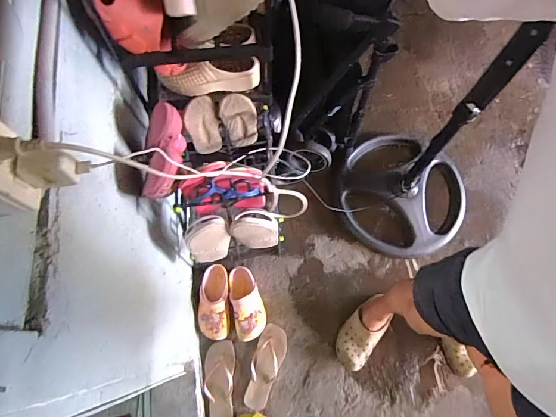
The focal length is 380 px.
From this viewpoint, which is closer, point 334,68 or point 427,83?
point 334,68

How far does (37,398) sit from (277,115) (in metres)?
0.794

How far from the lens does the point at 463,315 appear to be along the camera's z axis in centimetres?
57.4

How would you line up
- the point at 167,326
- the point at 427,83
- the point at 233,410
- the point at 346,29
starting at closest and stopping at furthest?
1. the point at 346,29
2. the point at 167,326
3. the point at 233,410
4. the point at 427,83

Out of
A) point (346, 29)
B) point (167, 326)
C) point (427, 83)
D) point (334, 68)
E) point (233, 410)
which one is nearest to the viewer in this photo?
point (346, 29)

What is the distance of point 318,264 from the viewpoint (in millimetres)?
1328

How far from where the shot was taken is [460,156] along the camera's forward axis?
4.781 ft

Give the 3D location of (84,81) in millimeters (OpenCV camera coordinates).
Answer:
(-353, -232, 703)

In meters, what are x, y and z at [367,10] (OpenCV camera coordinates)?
(0.179, -0.394, 0.737)

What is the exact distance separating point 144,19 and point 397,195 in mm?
950

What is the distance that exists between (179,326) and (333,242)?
569mm

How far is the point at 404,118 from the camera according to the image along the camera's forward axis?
1.538 metres

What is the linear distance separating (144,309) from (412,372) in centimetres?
85.8

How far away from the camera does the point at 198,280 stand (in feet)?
4.270

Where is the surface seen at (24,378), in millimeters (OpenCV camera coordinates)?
(-266, 179, 425)

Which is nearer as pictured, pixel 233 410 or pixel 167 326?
pixel 167 326

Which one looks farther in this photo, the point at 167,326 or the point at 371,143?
the point at 371,143

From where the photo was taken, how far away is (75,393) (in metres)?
0.525

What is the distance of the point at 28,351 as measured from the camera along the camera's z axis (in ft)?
1.432

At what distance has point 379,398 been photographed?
1.200 m

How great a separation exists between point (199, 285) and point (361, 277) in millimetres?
542

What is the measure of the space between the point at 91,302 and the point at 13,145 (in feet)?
1.065

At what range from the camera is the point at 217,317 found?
1232mm
